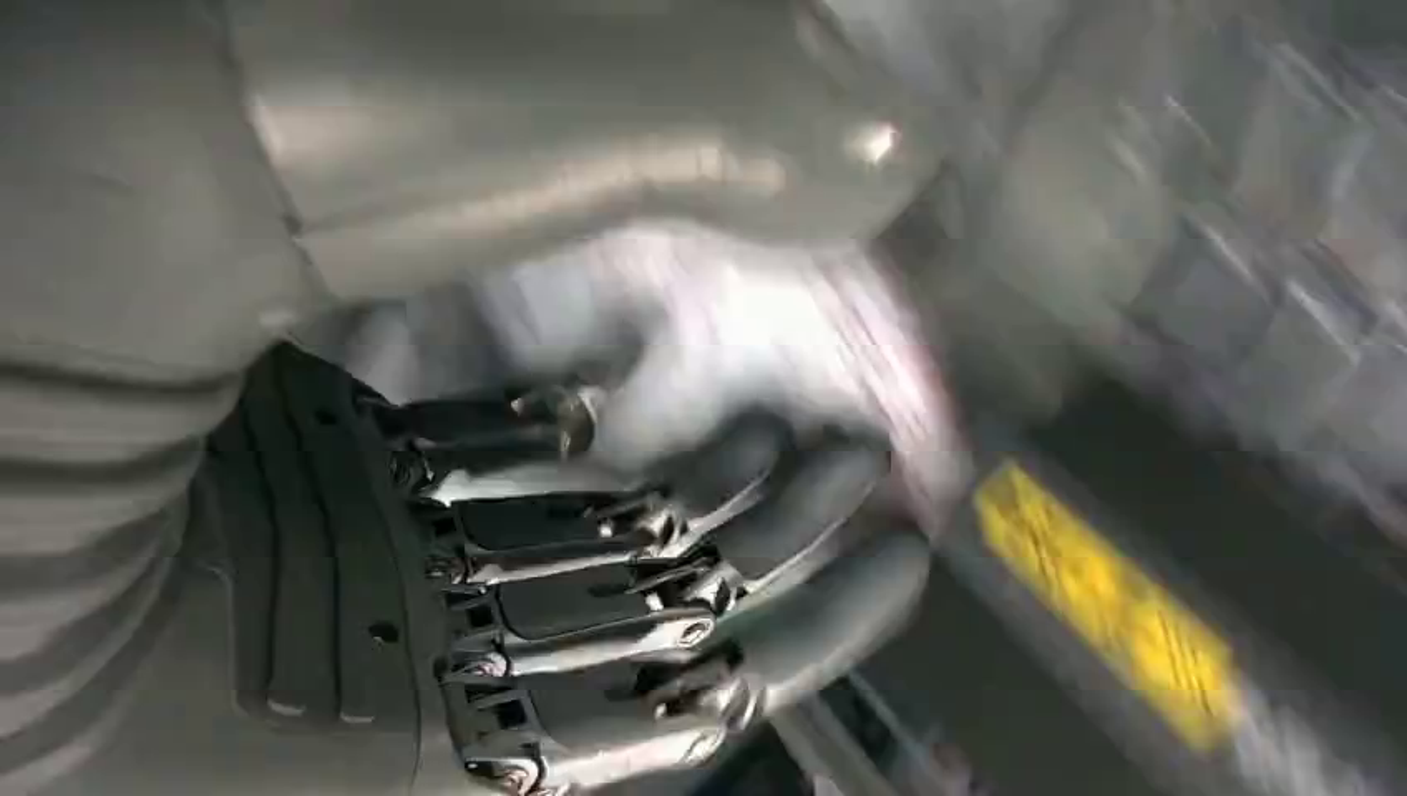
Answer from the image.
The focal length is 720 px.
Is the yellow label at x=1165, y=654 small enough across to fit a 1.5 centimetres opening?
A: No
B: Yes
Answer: A
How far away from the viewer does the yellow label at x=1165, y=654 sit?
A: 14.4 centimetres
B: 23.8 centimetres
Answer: B
